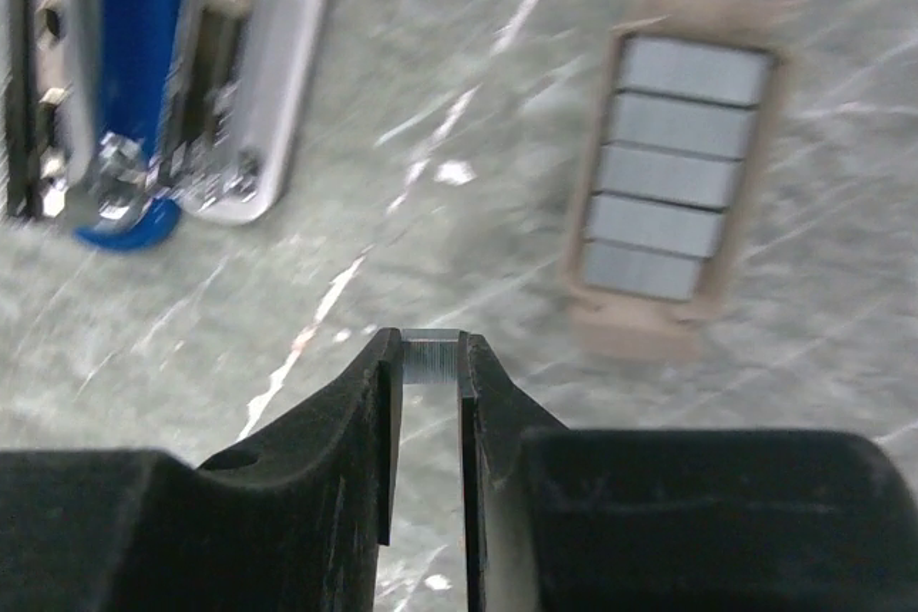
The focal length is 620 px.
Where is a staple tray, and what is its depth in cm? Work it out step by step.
Location: (675, 171)
Opposite edges: (587, 152), (757, 193)
Size in pixels = sqrt((757 - 587)^2 + (193 - 152)^2) = 175 px
Actual size: about 4.6 cm
Depth = focal length * actual size / size in pixels = 620 * 4.6 / 175 = 16.3 cm
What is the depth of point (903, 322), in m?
0.177
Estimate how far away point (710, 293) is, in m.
0.171
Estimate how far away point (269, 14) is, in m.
0.141
